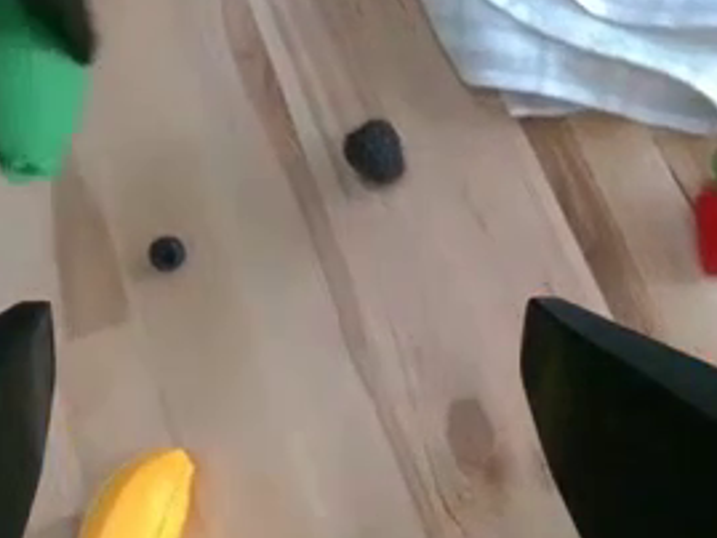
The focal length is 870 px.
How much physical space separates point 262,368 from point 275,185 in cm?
7.9

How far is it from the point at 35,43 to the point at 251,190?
13.0 cm

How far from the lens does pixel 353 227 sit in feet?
1.207

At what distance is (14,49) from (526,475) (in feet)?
0.781

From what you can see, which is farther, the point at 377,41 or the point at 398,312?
the point at 377,41

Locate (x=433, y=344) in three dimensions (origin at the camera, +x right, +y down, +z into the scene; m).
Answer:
(0.028, 0.029, 0.354)

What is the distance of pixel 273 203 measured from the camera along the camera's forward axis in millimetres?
374

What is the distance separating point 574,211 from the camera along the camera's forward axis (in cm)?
36.1

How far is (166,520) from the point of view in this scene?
1.070 feet

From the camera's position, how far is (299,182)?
1.230 ft

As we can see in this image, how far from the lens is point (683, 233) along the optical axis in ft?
1.165

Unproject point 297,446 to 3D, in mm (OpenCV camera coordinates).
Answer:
(-25, 69, 350)

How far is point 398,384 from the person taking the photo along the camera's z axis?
0.352 meters

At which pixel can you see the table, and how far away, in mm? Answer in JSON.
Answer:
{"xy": [241, 347], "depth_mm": 361}

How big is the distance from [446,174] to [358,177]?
3.6 centimetres

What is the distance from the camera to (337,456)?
34.7 centimetres

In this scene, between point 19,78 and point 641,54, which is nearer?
point 19,78
